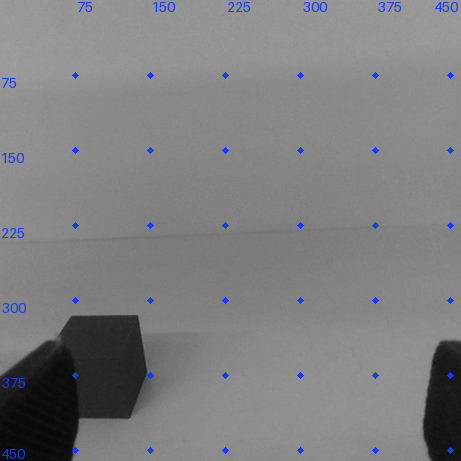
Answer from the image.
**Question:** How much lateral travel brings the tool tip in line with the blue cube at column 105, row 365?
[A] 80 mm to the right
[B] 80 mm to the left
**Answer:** [B]

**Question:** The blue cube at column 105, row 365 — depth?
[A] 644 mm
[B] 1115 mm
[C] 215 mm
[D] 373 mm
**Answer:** [D]

